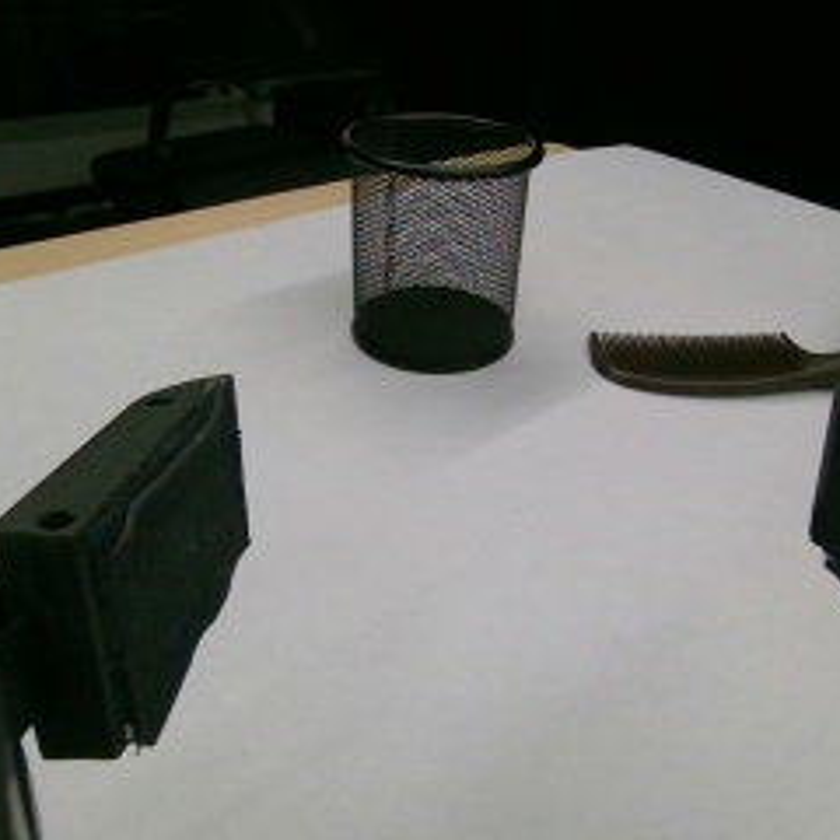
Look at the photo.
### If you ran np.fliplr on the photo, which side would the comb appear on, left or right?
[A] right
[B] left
[B] left

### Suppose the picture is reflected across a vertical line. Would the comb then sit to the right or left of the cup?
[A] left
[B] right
[A] left

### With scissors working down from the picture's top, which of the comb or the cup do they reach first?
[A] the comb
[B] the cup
[B] the cup

